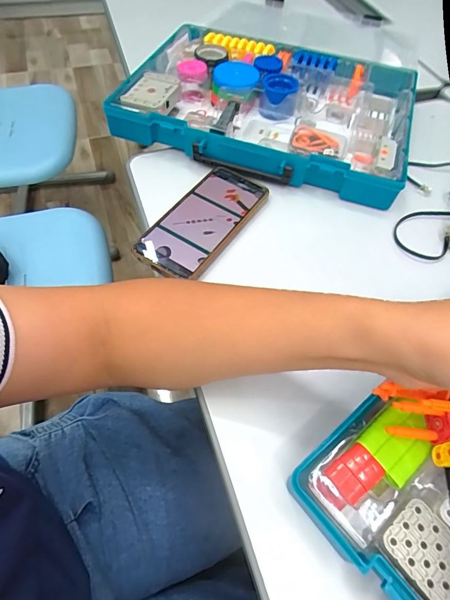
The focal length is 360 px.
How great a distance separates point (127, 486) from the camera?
0.365 meters

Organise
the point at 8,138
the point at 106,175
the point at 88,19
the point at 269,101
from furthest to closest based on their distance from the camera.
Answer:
the point at 88,19 > the point at 106,175 > the point at 8,138 > the point at 269,101

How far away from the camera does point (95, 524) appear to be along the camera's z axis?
34.4 centimetres

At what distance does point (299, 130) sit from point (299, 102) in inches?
3.06

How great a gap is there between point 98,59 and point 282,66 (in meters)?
1.489

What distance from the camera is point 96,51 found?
155.6 cm

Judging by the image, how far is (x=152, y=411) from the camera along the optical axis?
45.7 centimetres

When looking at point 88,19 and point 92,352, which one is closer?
point 92,352

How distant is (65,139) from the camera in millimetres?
867

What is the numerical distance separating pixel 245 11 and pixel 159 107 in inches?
13.98

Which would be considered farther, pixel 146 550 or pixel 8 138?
pixel 8 138

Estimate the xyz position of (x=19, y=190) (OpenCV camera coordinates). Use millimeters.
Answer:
(-699, -372, 1213)

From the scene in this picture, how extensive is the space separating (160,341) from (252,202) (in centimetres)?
20.7

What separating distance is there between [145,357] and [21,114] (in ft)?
3.071

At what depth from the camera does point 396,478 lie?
23.2 cm

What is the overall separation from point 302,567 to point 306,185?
0.361 metres

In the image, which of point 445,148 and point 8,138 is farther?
point 8,138

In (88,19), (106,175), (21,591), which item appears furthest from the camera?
(88,19)

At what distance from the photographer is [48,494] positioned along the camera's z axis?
1.154 feet

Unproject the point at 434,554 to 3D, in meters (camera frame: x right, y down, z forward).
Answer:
(0.123, 0.149, 0.209)

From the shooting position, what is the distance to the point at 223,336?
241 millimetres

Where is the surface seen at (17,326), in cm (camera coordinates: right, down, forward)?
(-12.9, 1.6, 22.2)

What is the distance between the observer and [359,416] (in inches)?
9.89
